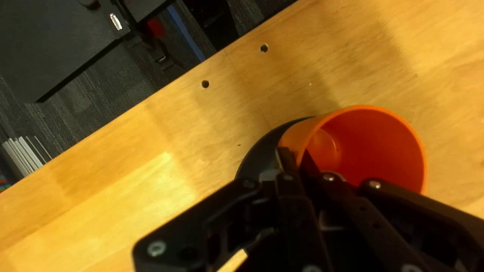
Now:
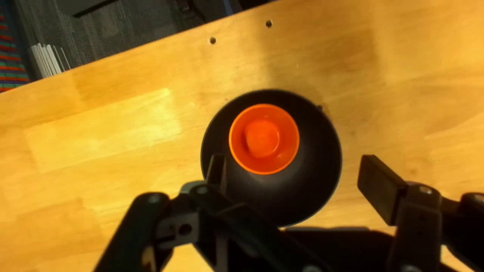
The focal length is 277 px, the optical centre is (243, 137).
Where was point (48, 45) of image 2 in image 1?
[20, 137]
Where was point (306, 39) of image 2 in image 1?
[311, 52]
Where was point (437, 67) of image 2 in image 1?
[468, 41]
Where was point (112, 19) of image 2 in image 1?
[81, 92]
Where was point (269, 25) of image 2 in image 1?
[265, 50]
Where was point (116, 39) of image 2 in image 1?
[90, 111]
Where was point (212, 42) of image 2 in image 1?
[205, 86]
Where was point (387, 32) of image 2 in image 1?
[400, 19]
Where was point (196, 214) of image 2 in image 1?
on the gripper
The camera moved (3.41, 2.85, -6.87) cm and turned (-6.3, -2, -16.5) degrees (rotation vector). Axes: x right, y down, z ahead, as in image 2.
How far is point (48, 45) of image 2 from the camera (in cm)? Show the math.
In image 1: (20, 137)
Lens distortion: small
Corrected for the turn = (20, 137) rotated by (6.3, 2, 16.5) degrees = (45, 46)
Parallax in x = 45 − 48 = -3 px, too small to triangulate
Depth ≈ 126.2 cm
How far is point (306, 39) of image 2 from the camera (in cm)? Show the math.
In image 1: (311, 52)
Lens distortion: small
Corrected for the turn = (311, 52) rotated by (6.3, 2, 16.5) degrees = (351, 42)
Parallax in x = 351 − 306 = 45 px
Pixels from centre = 351 − 243 = 108 px
Depth = (focal length × move right − pixels from centre × move ahead) / parallax = (277 × 3.41 − 108 × (-6.87)) / 45 = (944.57 − (-741.96)) / 45 = 1686.53 / 45 = 37.5 cm
